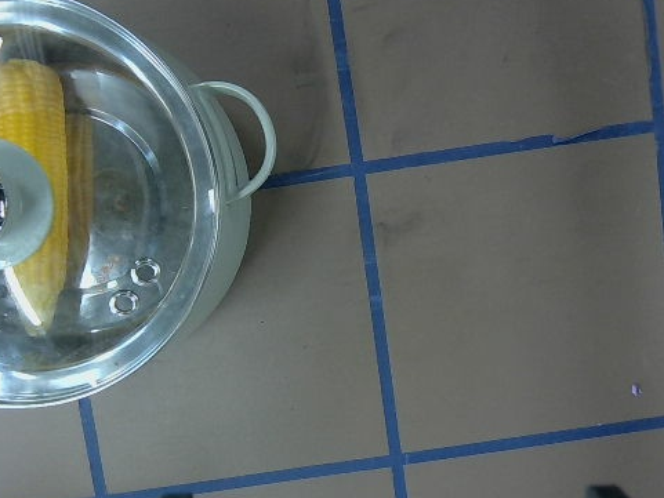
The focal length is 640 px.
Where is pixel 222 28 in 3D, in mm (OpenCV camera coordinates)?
(-83, -168, 489)

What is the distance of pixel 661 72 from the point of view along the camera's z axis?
0.489 m

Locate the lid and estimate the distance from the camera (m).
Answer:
(127,184), 0.423 m

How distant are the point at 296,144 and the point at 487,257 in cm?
17.5

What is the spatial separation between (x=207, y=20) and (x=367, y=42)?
12.2 centimetres

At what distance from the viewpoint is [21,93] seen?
40.2 centimetres

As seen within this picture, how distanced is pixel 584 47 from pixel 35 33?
15.14 inches

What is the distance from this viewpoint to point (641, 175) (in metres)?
0.495

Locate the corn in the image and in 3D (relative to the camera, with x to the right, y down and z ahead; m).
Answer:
(29, 128), at (-0.189, -0.075, 0.404)

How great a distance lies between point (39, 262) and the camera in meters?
0.399

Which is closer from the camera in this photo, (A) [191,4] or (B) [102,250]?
(B) [102,250]

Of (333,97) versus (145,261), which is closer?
(145,261)

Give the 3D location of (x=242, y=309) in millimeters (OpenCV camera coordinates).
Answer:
(-71, 48, 507)

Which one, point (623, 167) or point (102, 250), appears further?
point (623, 167)

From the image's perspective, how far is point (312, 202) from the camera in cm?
49.9

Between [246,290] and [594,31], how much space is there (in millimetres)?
335

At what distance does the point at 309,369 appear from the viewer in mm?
511

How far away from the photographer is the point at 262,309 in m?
0.507

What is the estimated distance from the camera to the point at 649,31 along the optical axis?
0.486m
